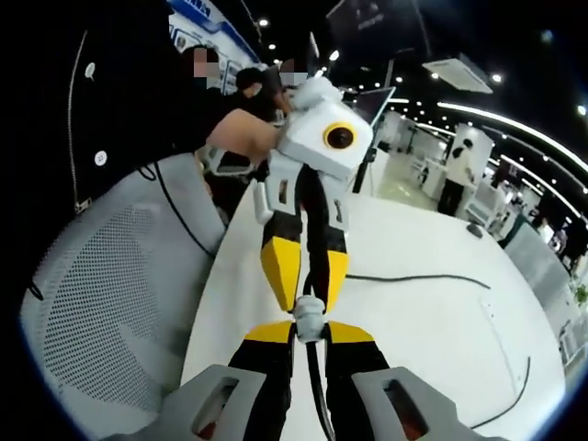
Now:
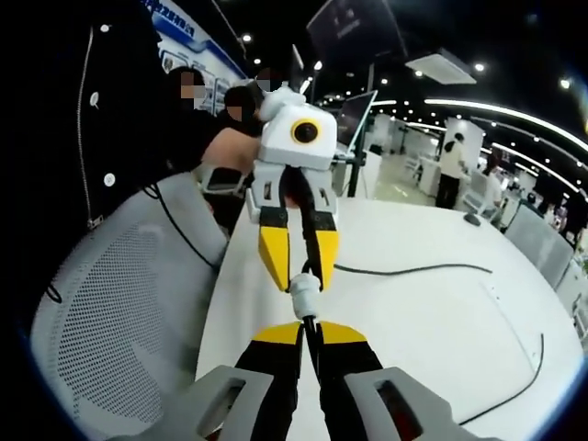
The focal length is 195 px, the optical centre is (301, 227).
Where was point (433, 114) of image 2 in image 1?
[444, 118]
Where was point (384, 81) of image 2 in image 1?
[399, 79]
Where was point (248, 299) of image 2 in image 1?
[243, 295]
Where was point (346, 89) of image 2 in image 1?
[359, 83]
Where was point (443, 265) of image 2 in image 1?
[444, 276]
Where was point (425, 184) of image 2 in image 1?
[429, 186]
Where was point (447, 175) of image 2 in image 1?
[453, 180]
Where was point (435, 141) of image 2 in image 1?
[444, 145]
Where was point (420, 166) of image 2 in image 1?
[426, 168]
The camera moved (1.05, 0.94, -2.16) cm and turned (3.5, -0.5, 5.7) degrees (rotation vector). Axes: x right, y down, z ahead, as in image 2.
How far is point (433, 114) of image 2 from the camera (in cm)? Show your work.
Match in image 1: (444, 118)
Lens distortion: too large to triangulate
Depth: about 387.0 cm
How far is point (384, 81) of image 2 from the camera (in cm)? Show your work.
Match in image 1: (399, 79)
Lens distortion: too large to triangulate
Depth: about 353.9 cm
